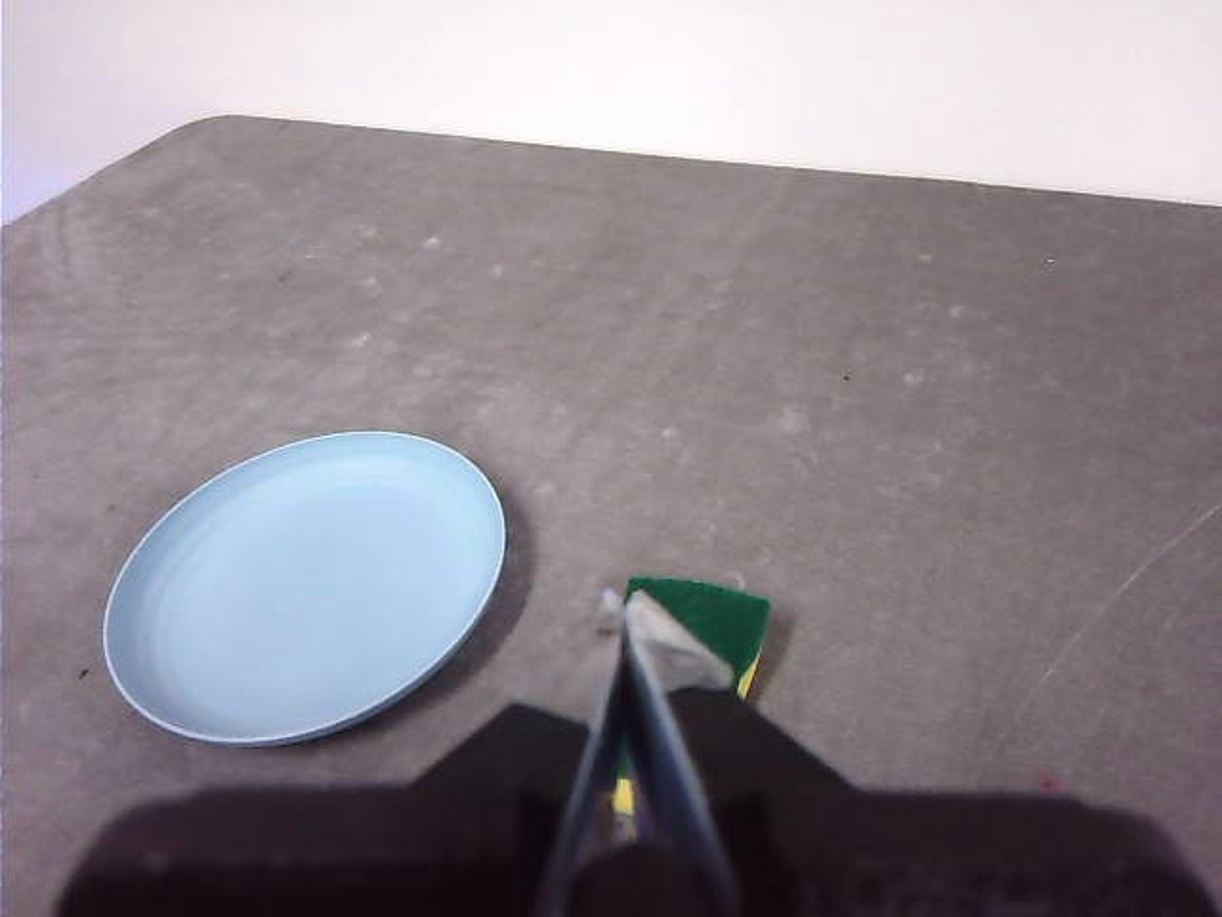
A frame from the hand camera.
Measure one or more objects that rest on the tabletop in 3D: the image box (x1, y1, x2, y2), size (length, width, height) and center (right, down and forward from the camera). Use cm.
light blue plate: [103, 432, 506, 745]; [19.2, 17.8, 2.8]; [-15.5, 6.1, 45.5] cm

